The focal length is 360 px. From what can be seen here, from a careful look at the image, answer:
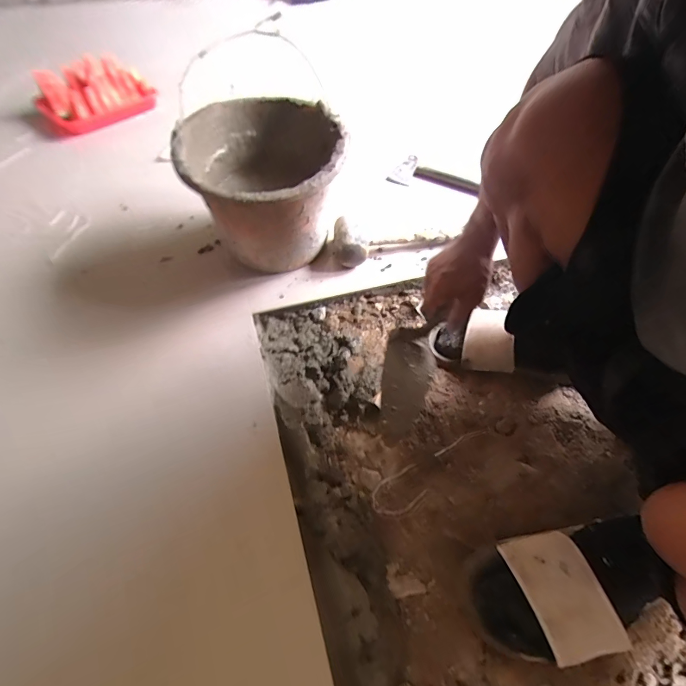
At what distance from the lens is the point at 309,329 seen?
1.991 ft

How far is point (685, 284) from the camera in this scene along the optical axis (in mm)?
223

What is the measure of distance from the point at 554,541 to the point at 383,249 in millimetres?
509

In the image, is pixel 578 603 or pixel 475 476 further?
pixel 475 476

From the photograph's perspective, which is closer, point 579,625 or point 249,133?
point 579,625

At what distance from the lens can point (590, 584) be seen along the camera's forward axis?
0.362 metres

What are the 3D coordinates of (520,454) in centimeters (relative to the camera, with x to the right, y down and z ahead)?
(24.3, 15.4, 50.1)

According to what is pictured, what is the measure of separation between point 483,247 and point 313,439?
33.1 centimetres

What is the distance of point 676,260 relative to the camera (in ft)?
0.752

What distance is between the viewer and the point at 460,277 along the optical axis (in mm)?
452

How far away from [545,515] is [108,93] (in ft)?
4.122

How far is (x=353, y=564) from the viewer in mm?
416

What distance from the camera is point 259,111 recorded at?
61.2 cm

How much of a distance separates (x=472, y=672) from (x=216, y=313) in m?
0.551

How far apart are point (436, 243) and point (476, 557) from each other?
504 mm

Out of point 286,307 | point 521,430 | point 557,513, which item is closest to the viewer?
point 557,513

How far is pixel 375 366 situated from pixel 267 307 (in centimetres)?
20.2

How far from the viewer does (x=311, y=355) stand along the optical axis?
0.574 metres

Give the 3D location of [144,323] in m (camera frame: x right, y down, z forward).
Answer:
(-0.314, -0.030, 0.577)

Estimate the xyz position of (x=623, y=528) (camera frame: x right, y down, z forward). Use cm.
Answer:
(30.5, 20.1, 39.6)

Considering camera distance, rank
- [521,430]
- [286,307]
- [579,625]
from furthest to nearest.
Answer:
[286,307], [521,430], [579,625]

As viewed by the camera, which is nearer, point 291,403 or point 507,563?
point 507,563

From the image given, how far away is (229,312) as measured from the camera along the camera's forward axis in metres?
0.588
